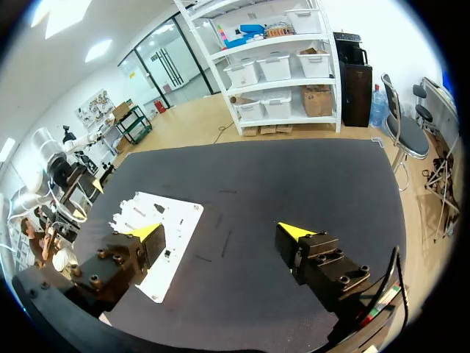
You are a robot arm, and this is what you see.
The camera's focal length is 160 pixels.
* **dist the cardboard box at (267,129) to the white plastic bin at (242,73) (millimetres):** 644
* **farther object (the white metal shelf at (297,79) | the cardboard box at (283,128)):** cardboard box
